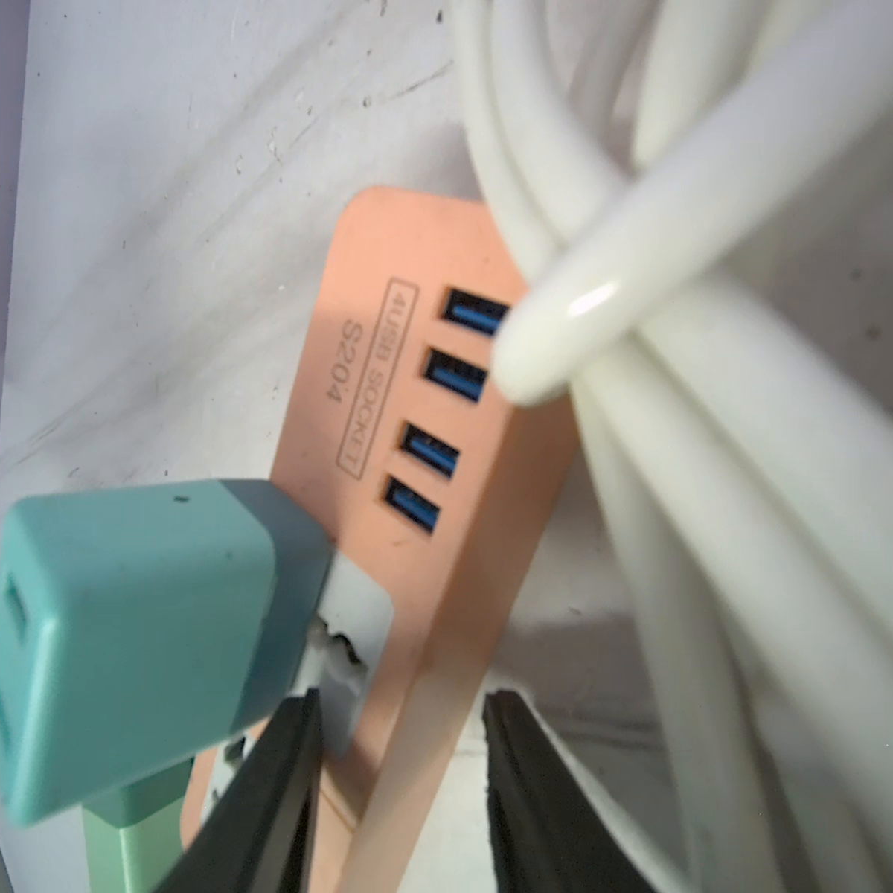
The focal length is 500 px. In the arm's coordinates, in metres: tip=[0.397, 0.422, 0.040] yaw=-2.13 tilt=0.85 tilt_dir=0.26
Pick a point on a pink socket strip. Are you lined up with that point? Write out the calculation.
Pink socket strip: at (388, 432)
Going straight down, the gripper lands at: (401, 721)
Gap right in the picture: about 0.005 m (as if seen from straight overhead; perspective puts the point's pixel left of the landing spot)
Gap up in the picture: about 0.050 m
Picture right, in the arm's axes = (cos(yaw), sin(yaw)) = (cos(-2.13), sin(-2.13)) = (-0.531, -0.848)
Picture up, in the arm's axes = (-sin(yaw), cos(yaw)) = (0.848, -0.531)
Move = gap right * picture right + gap up * picture up = 0.005 * (-0.531, -0.848) + 0.050 * (0.848, -0.531) = (0.040, -0.031) m
New position = tip + move = (0.397, 0.422) + (0.040, -0.031) = (0.437, 0.391) m
Length of the move = sqrt(0.040^2 + (-0.031)^2) = 0.051 m
Lined up (within 0.02 m)? 0.051 >= 0.02, so no
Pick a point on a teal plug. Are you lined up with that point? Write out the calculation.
Teal plug: at (148, 642)
Going straight down, the gripper lands at: (401, 721)
Gap right in the picture: about -0.010 m
Gap up in the picture: about 0.022 m
Picture right, in the arm's axes = (cos(yaw), sin(yaw)) = (cos(-2.13), sin(-2.13)) = (-0.531, -0.848)
Picture up, in the arm's axes = (-sin(yaw), cos(yaw)) = (0.848, -0.531)
Move = gap right * picture right + gap up * picture up = -0.010 * (-0.531, -0.848) + 0.022 * (0.848, -0.531) = (0.024, -0.003) m
New position = tip + move = (0.397, 0.422) + (0.024, -0.003) = (0.421, 0.419) m
Length of the move = sqrt(0.024^2 + (-0.003)^2) = 0.024 m
Lined up (within 0.02 m)? 0.024 >= 0.02, so no
